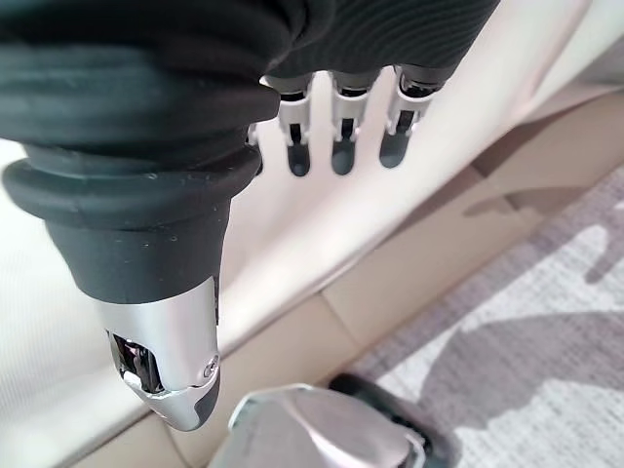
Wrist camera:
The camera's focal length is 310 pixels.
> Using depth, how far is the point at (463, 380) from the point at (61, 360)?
Approx. 521 mm.
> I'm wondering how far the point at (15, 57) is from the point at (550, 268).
Approx. 623 mm.
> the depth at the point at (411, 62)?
Approx. 97 mm.
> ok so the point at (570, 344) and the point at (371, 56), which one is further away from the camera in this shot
The point at (570, 344).
